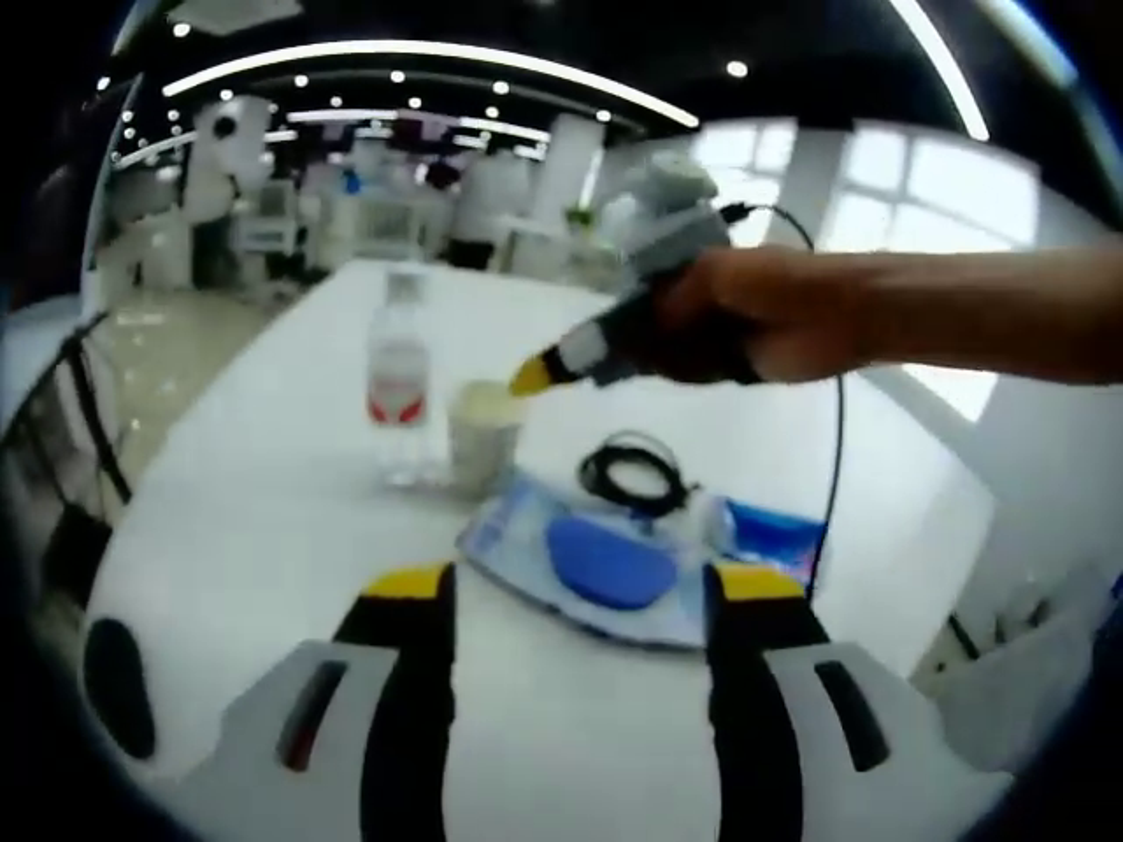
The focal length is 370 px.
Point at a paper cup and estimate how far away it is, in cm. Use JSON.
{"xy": [485, 416], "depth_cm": 27.9}
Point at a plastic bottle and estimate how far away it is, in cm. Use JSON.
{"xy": [395, 358], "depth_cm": 23.2}
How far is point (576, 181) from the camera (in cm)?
487.7
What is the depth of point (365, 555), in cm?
21.9
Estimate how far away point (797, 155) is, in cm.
230.2
